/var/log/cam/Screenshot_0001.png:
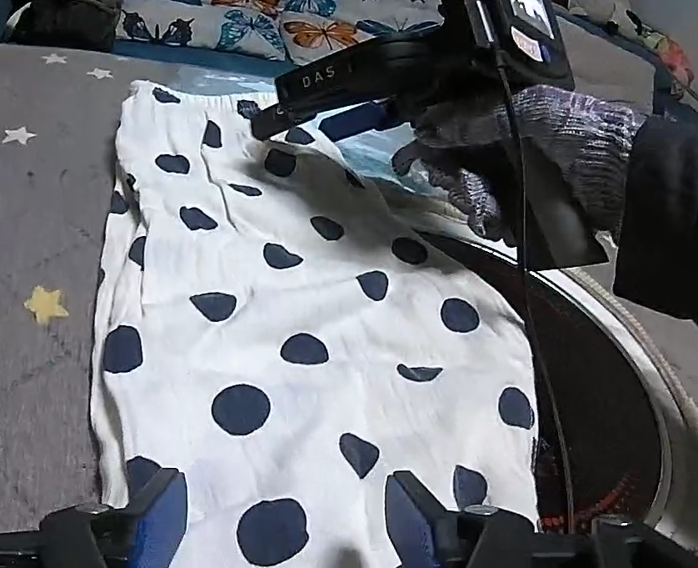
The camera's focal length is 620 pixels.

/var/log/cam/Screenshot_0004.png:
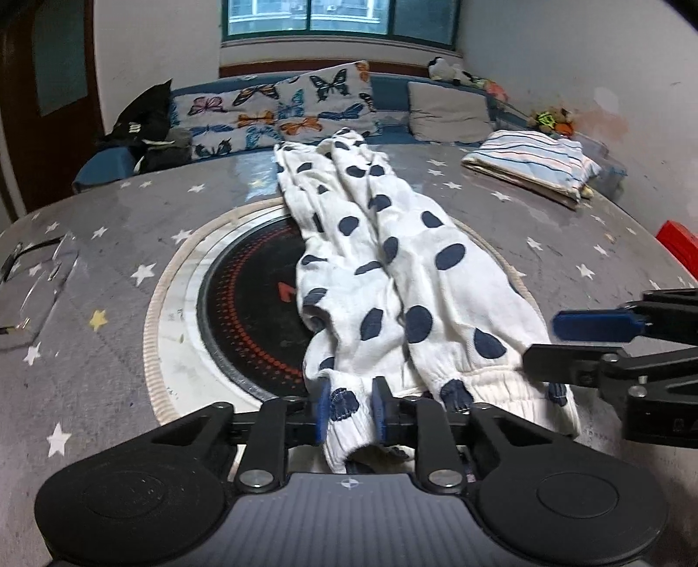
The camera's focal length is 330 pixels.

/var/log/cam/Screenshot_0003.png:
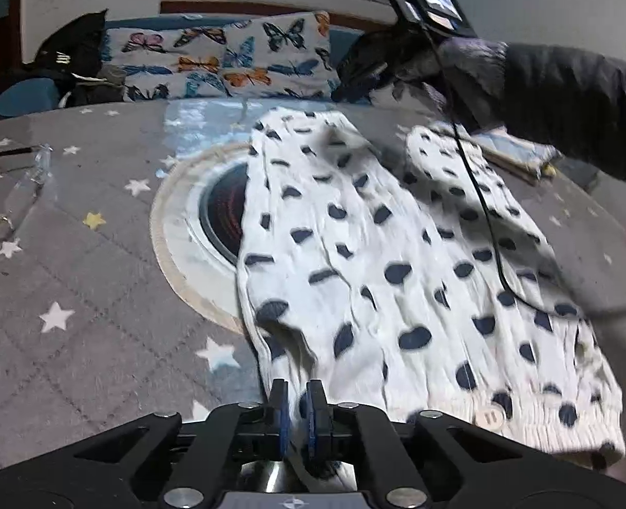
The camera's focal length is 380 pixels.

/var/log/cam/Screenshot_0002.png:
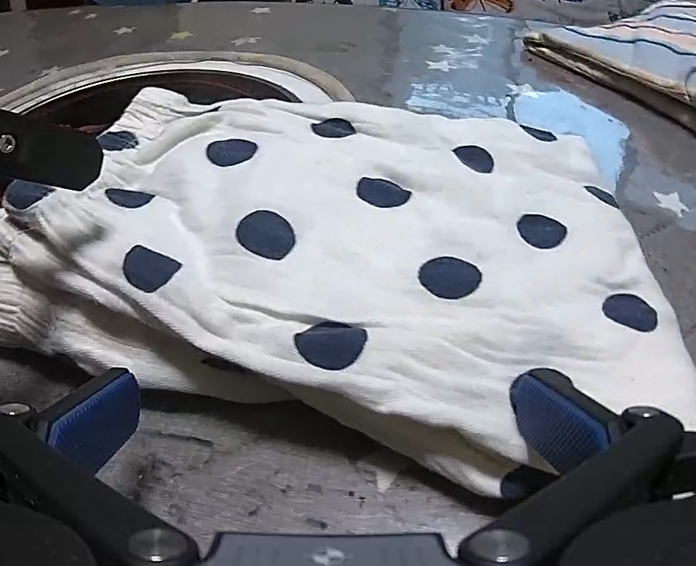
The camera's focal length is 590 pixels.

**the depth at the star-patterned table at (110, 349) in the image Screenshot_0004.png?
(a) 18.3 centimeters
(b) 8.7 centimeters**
a

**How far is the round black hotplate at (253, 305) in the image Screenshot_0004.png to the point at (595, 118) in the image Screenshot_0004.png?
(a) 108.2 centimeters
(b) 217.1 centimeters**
b

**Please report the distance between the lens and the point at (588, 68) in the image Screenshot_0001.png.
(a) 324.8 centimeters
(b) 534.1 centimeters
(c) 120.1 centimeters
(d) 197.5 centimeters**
d

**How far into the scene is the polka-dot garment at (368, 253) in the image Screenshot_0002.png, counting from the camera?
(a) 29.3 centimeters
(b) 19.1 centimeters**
b

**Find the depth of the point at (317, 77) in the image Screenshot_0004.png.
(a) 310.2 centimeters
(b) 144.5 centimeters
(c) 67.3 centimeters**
b

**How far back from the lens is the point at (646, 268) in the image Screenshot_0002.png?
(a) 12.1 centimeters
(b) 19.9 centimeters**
b

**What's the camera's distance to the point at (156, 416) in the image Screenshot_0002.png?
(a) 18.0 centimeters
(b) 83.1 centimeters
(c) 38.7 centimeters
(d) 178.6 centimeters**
a

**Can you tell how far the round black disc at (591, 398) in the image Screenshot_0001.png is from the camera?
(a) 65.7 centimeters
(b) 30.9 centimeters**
b

